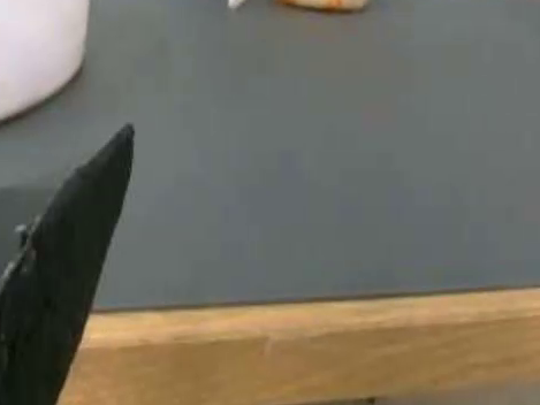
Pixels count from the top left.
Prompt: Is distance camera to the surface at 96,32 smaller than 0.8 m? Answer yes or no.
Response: yes

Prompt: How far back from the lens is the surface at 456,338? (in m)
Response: 0.199 m

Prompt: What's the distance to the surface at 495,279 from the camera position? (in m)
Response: 0.210 m

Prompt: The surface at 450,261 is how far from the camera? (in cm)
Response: 21.6 cm

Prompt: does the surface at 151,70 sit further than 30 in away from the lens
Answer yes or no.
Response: no

